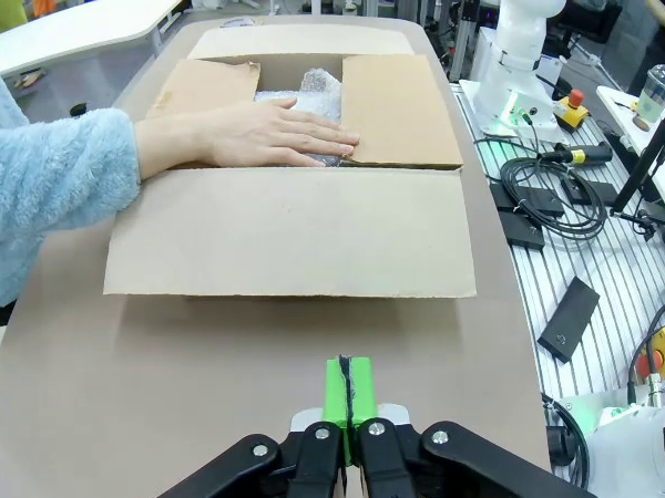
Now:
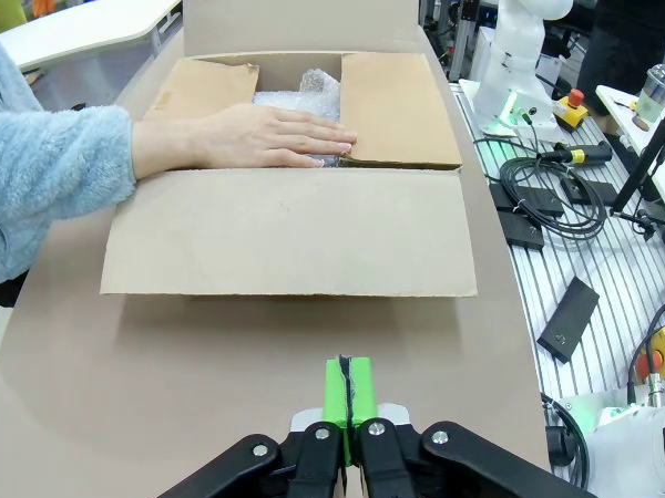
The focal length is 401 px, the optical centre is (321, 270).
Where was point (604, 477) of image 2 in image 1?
[604, 477]
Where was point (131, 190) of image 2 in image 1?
[133, 191]
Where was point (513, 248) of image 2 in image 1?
[514, 248]
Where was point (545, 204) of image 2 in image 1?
[546, 204]
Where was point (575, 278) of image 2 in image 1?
[576, 278]
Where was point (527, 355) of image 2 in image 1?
[527, 355]
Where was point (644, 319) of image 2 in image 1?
[644, 319]
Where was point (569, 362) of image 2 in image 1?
[569, 362]
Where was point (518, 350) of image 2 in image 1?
[518, 350]
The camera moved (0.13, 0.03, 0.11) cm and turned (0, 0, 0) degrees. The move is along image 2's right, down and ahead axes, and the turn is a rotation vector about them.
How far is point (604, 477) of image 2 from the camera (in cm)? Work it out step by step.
In image 1: (604, 477)
Lens distortion: too large to triangulate
Depth by eye ~ 35.5 cm
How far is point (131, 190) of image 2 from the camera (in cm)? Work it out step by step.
In image 1: (133, 191)
Lens distortion: too large to triangulate
Depth by eye ~ 34.5 cm
